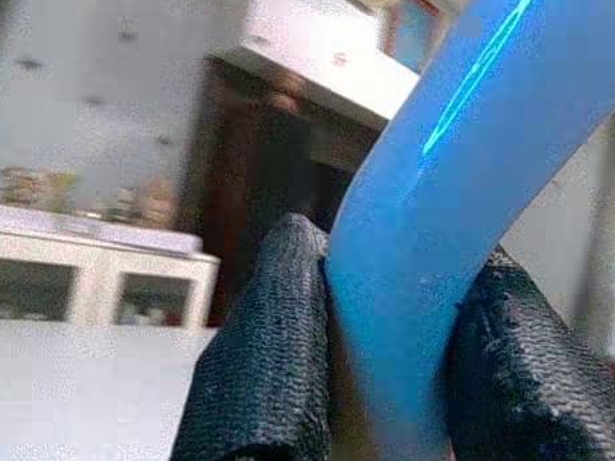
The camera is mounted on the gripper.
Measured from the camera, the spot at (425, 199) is 7 centimetres away.
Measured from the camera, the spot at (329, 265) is 8 centimetres away.
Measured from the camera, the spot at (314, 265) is 8 centimetres away.
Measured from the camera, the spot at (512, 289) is 7 centimetres away.
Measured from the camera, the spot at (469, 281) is 7 centimetres away.
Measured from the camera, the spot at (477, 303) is 7 centimetres away.
